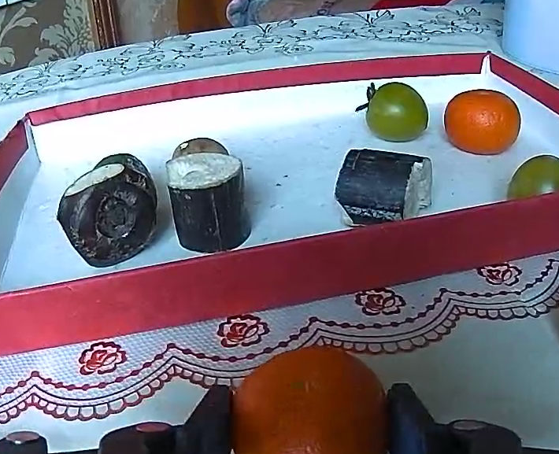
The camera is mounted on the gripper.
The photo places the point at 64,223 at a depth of 0.23 meters.
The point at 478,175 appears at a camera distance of 0.29 meters.
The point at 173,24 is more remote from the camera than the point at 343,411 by 1.14 meters.
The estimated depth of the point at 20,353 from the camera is 0.20 meters.
